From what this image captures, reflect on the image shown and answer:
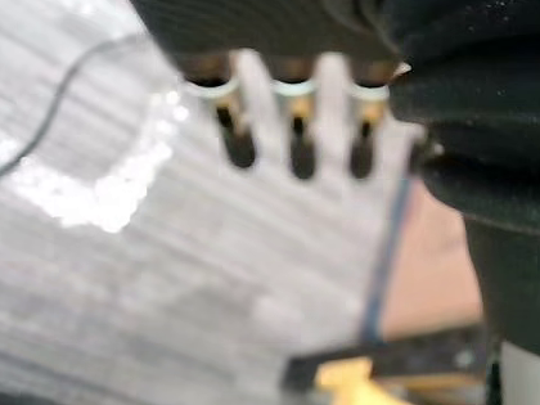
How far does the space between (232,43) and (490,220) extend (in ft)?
0.252

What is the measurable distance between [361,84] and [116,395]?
46.5 cm

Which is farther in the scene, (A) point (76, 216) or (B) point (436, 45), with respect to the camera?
(A) point (76, 216)

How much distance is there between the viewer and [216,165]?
626 mm

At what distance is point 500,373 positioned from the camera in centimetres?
7.4

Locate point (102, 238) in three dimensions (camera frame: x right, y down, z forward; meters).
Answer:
(-0.210, 0.047, 0.515)

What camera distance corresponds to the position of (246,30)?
0.330 ft

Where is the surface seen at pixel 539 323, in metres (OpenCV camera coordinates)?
(0.048, 0.021, 0.062)

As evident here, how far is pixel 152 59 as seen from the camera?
25.33 inches

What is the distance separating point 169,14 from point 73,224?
18.53 inches

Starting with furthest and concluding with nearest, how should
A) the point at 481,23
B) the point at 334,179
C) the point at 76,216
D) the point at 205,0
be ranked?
the point at 334,179, the point at 76,216, the point at 205,0, the point at 481,23

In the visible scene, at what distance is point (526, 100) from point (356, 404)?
35.2cm

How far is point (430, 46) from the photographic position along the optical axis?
2.61 inches

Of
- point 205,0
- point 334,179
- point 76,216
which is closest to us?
point 205,0

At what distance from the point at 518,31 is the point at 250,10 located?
58mm

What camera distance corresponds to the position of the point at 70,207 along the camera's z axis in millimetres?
513

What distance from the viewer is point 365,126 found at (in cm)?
15.7

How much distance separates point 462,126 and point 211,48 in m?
0.070

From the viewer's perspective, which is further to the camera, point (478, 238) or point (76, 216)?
point (76, 216)

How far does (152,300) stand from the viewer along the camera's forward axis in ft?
1.674

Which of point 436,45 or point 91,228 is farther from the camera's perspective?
point 91,228

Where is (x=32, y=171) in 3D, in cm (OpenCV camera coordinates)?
(-28.3, -3.4, 51.1)

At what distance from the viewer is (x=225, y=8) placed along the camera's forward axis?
0.093 meters
